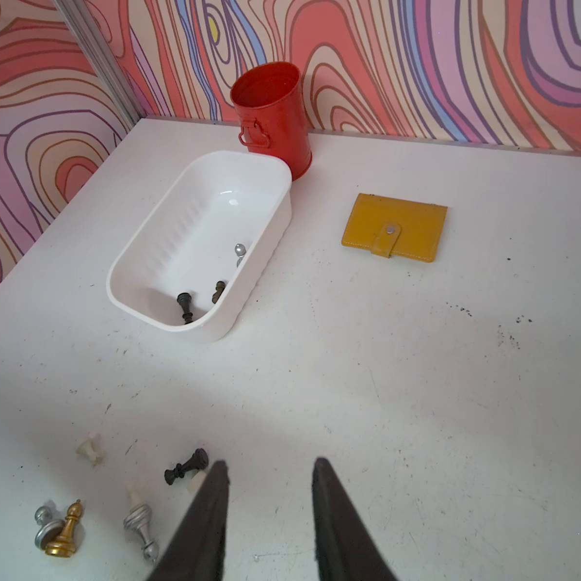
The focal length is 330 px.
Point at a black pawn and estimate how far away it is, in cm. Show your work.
Location: (196, 463)
Edges: (164, 477), (207, 455)
Apparent size = √((207 − 164)² + (477 − 455)²) = 48 px
Physical size ≈ 4.5 cm
Distance = focal length × physical size / apparent size = 330 × 4.5 / 48 = 30.9 cm
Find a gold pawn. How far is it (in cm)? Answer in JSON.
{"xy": [59, 548], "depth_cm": 29.5}
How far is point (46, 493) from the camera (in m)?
0.34
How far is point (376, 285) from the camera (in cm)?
37.2
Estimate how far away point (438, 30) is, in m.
0.39
